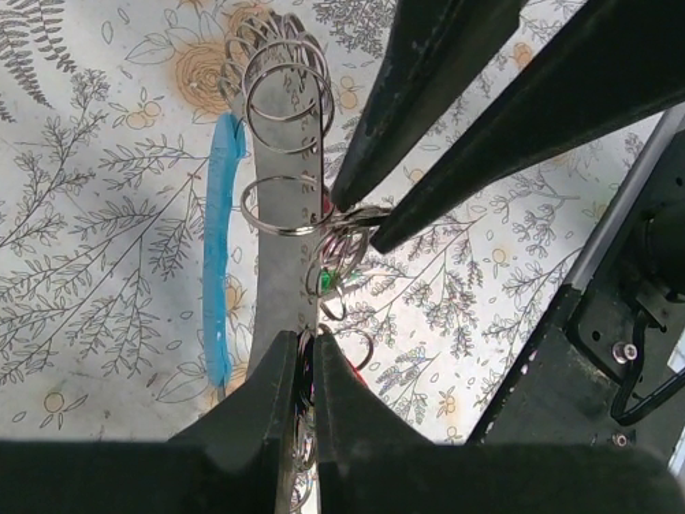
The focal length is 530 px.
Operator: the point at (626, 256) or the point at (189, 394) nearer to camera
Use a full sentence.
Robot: Checking the point at (626, 256) against the point at (189, 394), the one with less depth is the point at (189, 394).
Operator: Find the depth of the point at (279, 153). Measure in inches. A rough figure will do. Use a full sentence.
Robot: The z-distance from the camera to the point at (279, 153) is 5 inches.
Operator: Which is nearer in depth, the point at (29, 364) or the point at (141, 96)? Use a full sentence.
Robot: The point at (29, 364) and the point at (141, 96) differ in depth, and the closer of them is the point at (29, 364).
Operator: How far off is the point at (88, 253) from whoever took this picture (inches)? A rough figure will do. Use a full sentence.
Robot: In camera coordinates, the point at (88, 253) has a depth of 10 inches.
